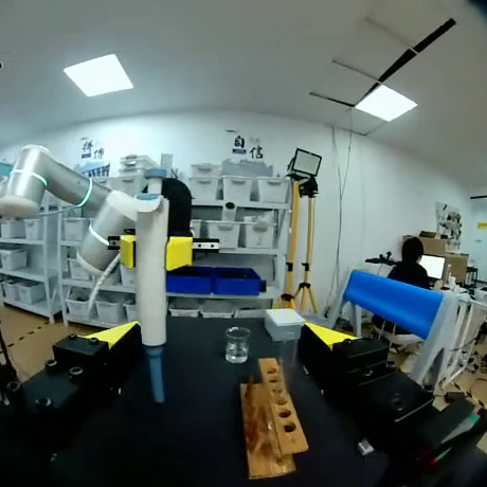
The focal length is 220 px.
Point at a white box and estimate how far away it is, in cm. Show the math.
Location: (223, 230)
Edges: (208, 233), (238, 233)
Apparent size = 238 − 208 = 30 px
Physical size ≈ 26.2 cm
Depth = focal length × physical size / apparent size = 220 × 26.2 / 30 = 192.1 cm
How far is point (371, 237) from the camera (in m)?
2.58
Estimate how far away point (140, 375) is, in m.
0.44
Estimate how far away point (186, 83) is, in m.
1.85
